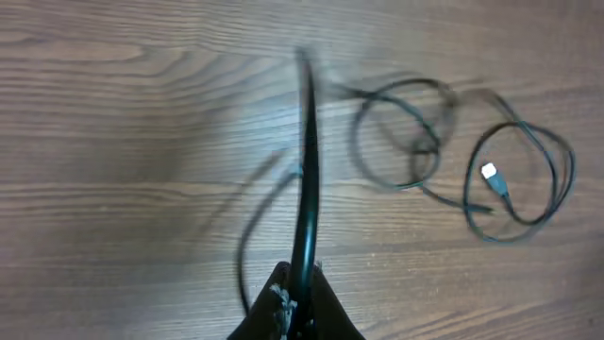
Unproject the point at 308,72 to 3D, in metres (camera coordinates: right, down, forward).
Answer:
(0.005, -0.099, 0.309)

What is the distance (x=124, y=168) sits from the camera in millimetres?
277

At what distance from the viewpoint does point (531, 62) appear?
0.37 metres

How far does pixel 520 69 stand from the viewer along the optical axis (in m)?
0.36

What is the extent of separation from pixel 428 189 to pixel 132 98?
1.047 ft

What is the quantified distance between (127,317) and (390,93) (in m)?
0.34

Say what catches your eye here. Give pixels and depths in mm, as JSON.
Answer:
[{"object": "white plug", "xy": [491, 174], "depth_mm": 368}]

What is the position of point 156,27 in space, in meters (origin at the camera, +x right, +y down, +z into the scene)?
(-0.133, -0.129, 0.275)

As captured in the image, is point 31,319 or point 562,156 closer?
point 31,319

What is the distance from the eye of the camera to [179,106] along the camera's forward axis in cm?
28.4

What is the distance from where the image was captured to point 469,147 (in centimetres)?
35.8

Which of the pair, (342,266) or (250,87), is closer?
(250,87)

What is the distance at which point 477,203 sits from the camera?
0.37 metres

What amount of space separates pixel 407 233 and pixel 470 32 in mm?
240

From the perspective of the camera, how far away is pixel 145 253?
28.7cm

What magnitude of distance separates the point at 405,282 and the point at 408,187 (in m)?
0.11

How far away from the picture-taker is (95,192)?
0.897 feet
